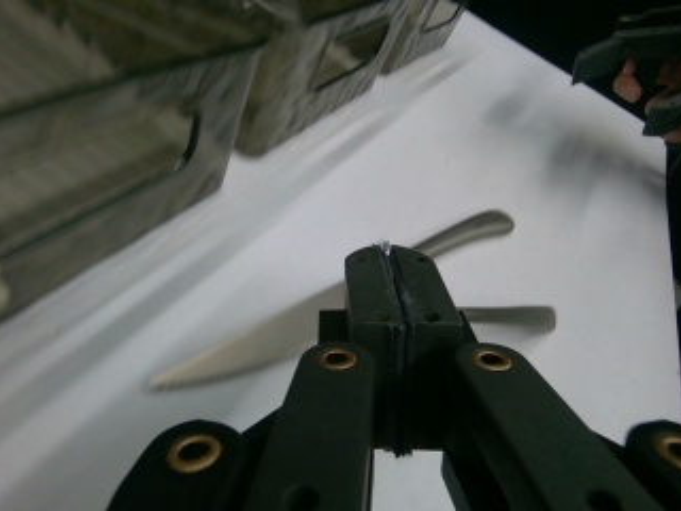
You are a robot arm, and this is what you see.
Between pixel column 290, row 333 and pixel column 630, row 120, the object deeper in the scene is pixel column 630, row 120.
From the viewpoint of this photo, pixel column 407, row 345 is 8 cm away.
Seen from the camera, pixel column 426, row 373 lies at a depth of 8 cm.
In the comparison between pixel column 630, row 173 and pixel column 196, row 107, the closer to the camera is pixel column 196, row 107.
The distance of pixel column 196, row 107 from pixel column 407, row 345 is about 12 cm.
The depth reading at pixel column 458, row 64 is 44 cm.
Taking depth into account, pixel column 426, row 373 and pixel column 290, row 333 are 11 cm apart.
